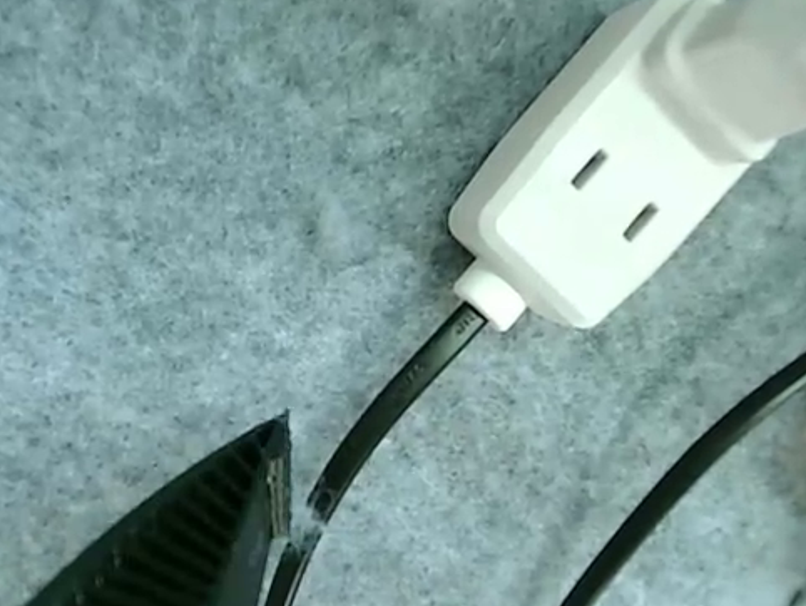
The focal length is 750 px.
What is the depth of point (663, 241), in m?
0.118
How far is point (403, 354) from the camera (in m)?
0.135
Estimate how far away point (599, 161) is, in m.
0.113
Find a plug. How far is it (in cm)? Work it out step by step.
Location: (629, 148)
Edge pixels: (578, 52), (716, 203)
Apparent span = sqrt((716 - 578)^2 + (203 - 52)^2) = 205 px
Actual span: about 3.2 cm
Distance from the camera = focal length * actual span / apparent span = 750 * 3.2 / 205 = 11.7 cm
